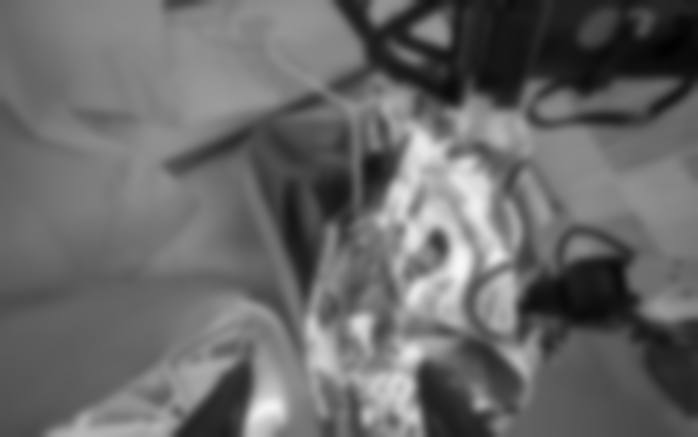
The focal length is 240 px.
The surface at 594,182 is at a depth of 53 centimeters.
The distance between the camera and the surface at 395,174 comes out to 22 centimeters.
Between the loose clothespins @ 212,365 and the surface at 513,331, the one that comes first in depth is the surface at 513,331.
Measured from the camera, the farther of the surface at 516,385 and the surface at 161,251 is the surface at 161,251.
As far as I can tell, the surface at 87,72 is 21 centimeters from the camera.
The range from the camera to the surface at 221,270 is 25 centimeters.
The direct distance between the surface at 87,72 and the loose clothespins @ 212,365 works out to 26 centimeters.
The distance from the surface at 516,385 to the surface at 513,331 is 3 centimeters.
